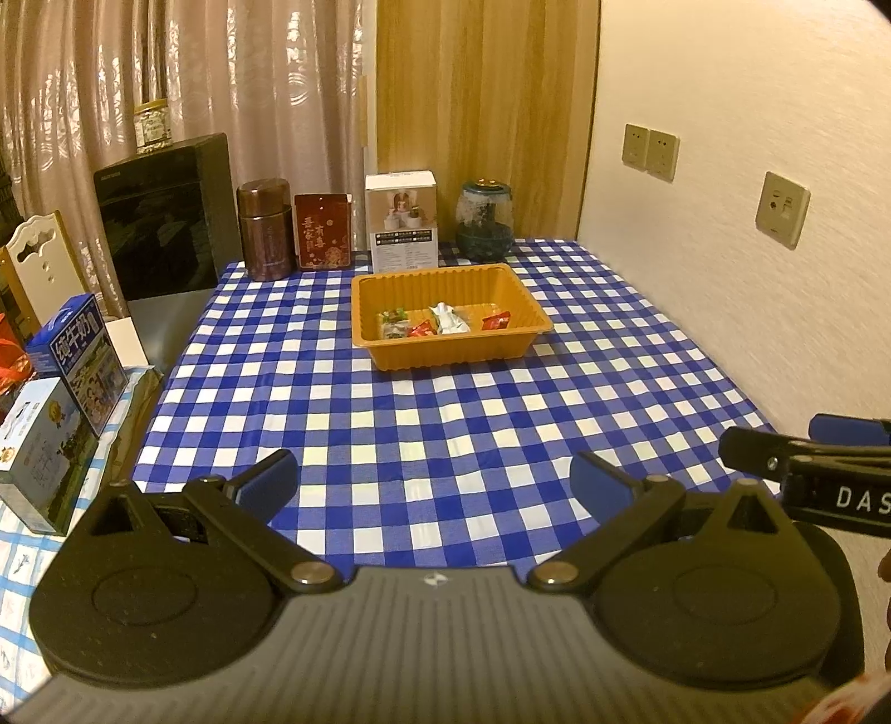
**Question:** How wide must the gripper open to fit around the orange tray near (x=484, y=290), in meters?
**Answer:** roughly 0.275 m

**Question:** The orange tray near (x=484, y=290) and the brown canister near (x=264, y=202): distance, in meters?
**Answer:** roughly 0.452 m

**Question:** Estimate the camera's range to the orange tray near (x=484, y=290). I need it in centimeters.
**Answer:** roughly 72.5 cm

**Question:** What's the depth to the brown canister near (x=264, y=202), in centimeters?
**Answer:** roughly 71.9 cm

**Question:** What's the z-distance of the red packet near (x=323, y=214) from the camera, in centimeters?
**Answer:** roughly 76.6 cm

